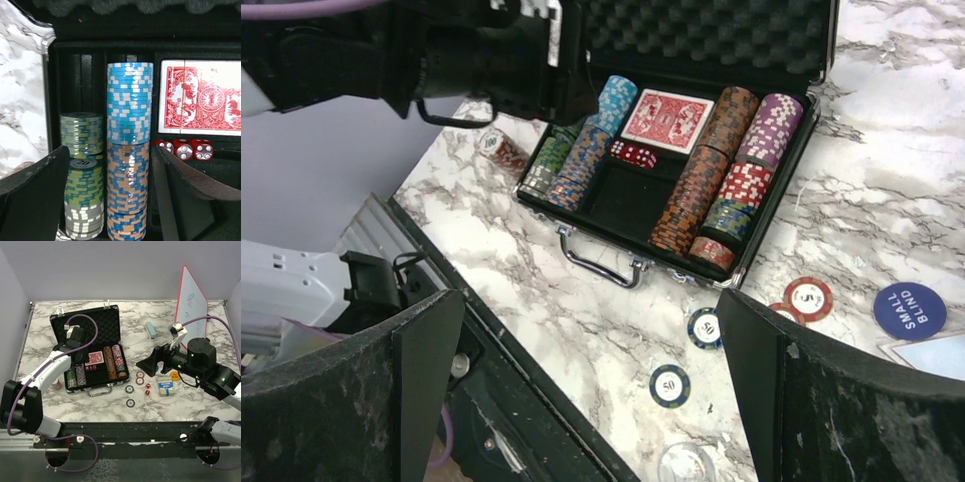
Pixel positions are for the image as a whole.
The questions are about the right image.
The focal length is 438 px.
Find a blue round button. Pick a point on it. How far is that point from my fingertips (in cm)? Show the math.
Where the fingertips would meet: at (591, 299), depth ≈ 14.9 cm
Blue round button: at (909, 310), depth ≈ 34.2 cm
Forward = object depth - fingertip depth = 34.2 - 14.9 = 19.3 cm
Right of the fingertips ≈ 24.5 cm
Down from the fingertips ≈ 3.4 cm
Straight-line distance = √(forward² + right² + down²) = √(19.3² + 24.5² + 3.4²) = 31.4 cm
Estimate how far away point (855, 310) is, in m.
0.365
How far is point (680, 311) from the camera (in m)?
0.434
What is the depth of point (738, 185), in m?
0.397
